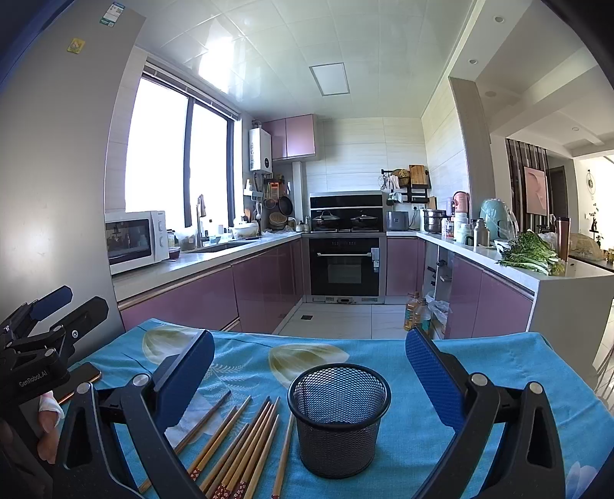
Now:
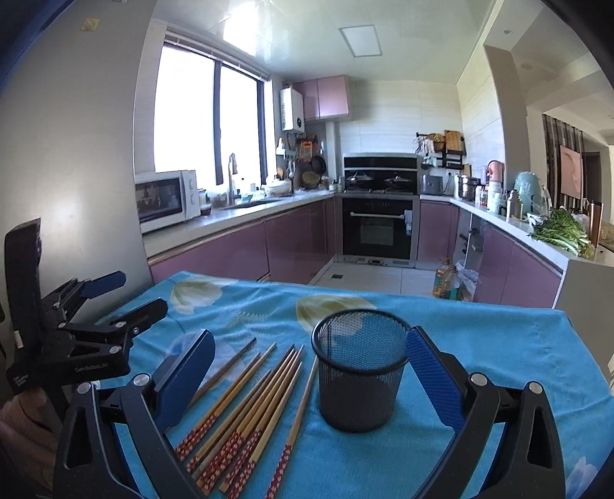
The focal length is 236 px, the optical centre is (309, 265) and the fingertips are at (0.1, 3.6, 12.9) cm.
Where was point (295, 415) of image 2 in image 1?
[277, 467]
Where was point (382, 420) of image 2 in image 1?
[365, 464]
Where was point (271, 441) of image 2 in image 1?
[257, 492]
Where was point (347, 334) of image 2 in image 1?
[323, 389]
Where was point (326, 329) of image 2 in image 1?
[301, 387]
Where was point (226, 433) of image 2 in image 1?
[211, 487]
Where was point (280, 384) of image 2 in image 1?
[259, 436]
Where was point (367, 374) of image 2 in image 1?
[346, 429]
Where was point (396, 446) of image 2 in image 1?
[382, 487]
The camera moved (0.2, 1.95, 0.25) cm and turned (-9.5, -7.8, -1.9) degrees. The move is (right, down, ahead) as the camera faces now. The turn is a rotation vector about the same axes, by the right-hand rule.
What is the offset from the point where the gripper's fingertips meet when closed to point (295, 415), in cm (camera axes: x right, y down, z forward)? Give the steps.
Same point in image 1: (277, 467)
Lens distortion: too large to triangulate
Estimated depth ≈ 20.8 cm
Right of the camera ≈ -1.4 cm
Down from the camera ≈ 15.5 cm
From the fingertips = (right, down, depth) - fingertips = (-1.4, 15.5, 20.8) - (0.1, 3.6, 12.9) = (-1.5, 11.9, 7.9) cm
Between the fingers? no
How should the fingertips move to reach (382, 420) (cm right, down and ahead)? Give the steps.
Same point in image 1: (365, 464)
Lens distortion: too large to triangulate
Estimated depth ≈ 18.4 cm
Right of the camera ≈ 7.1 cm
Down from the camera ≈ 15.0 cm
From the fingertips = (right, down, depth) - fingertips = (7.1, 15.0, 18.4) - (0.1, 3.6, 12.9) = (7.0, 11.4, 5.5) cm
Between the fingers? no
